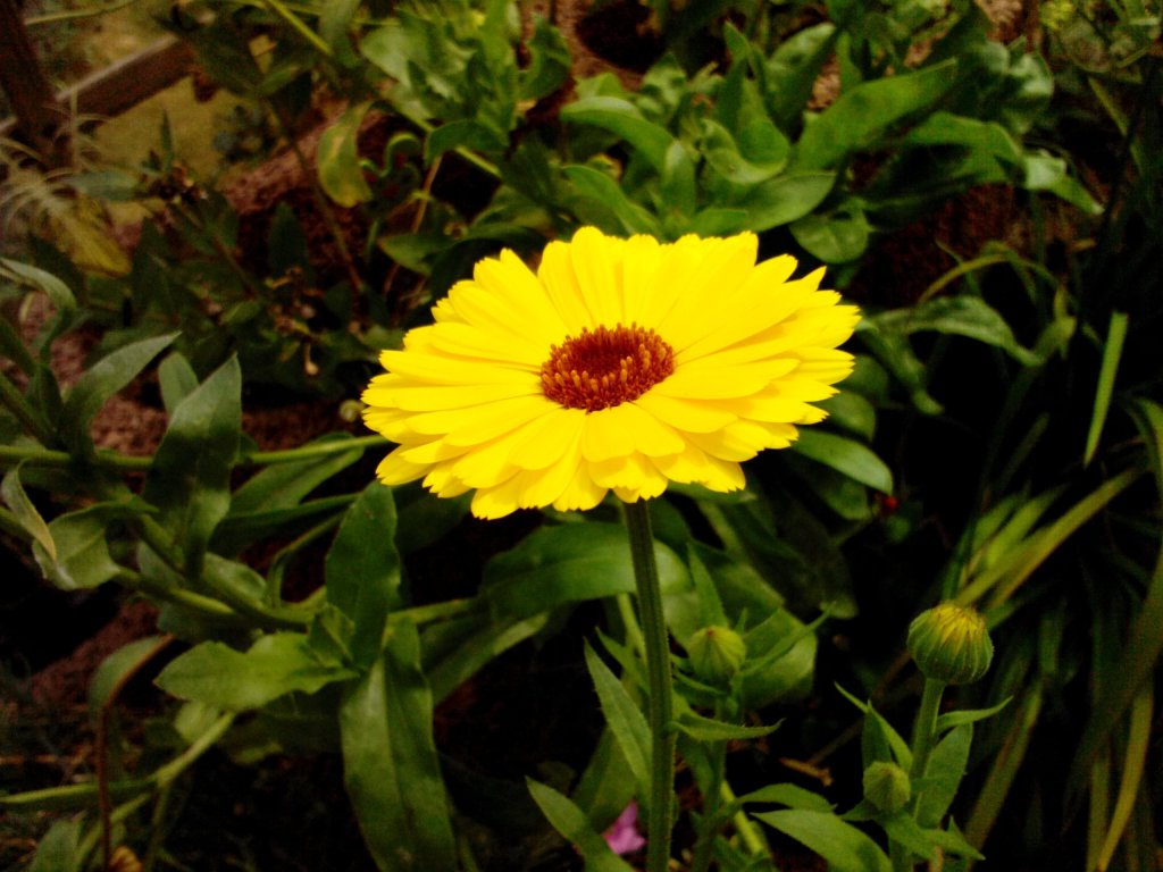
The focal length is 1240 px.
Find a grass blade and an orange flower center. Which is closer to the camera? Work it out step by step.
Grass blade: at (1106, 382), depth: about 23.6 cm
Orange flower center: at (604, 367), depth: about 17.1 cm
Comparison: 17.1 < 23.6
Answer: orange flower center
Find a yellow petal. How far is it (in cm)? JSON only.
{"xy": [454, 395], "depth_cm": 16.3}
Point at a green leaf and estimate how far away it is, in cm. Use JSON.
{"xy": [199, 462], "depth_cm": 20.6}
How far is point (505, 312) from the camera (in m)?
0.177
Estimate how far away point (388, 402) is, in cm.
15.9
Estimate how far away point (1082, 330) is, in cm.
25.4
